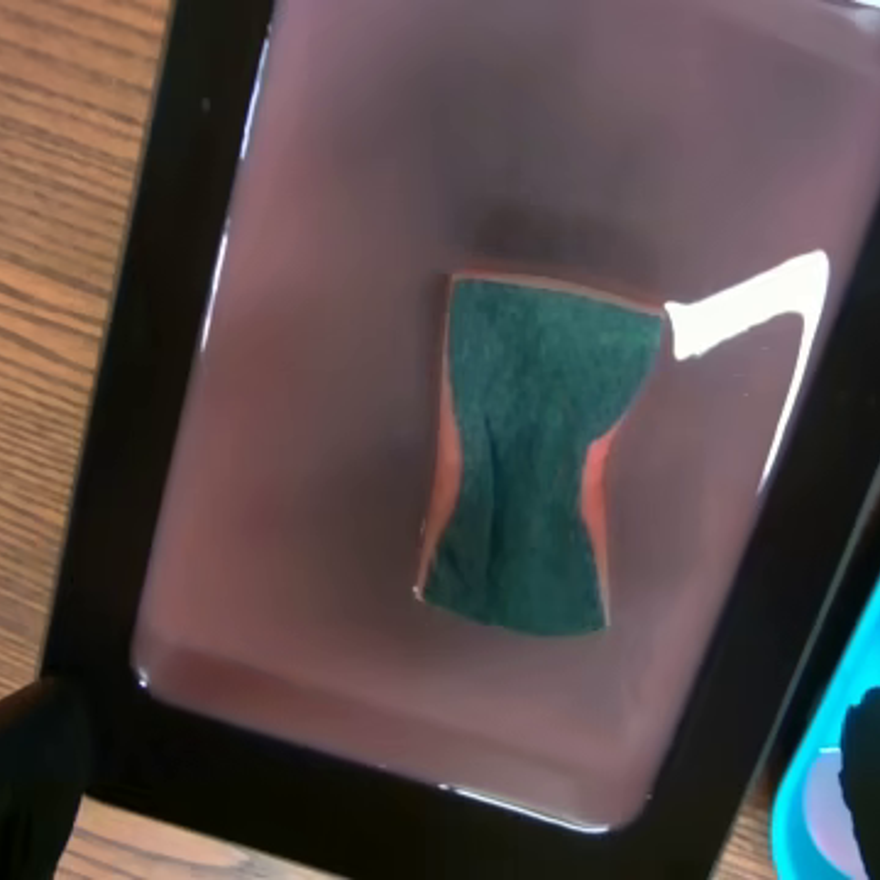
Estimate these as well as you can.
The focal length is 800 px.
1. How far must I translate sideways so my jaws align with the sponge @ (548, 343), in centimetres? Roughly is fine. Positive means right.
2
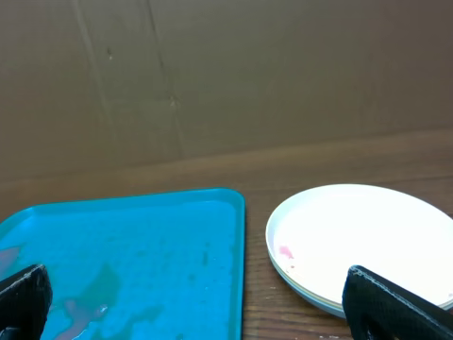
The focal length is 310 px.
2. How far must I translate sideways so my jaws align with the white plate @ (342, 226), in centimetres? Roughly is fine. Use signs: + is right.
17
